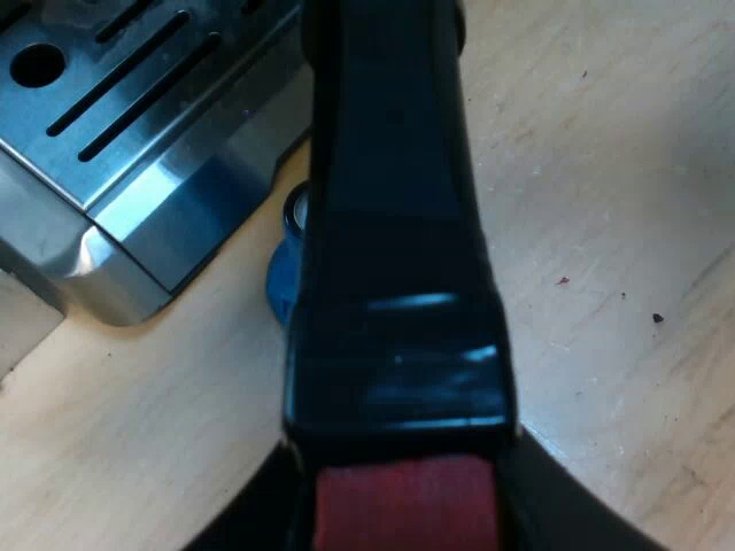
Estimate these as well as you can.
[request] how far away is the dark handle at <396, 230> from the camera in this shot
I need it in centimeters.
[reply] 8.2
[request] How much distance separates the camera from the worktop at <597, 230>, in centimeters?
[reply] 29.0
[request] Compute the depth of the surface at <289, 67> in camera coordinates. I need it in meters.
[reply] 0.254
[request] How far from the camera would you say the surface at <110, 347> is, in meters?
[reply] 0.271
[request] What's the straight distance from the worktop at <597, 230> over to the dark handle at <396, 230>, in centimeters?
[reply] 22.7
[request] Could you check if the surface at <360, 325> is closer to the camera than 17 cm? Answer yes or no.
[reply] Yes
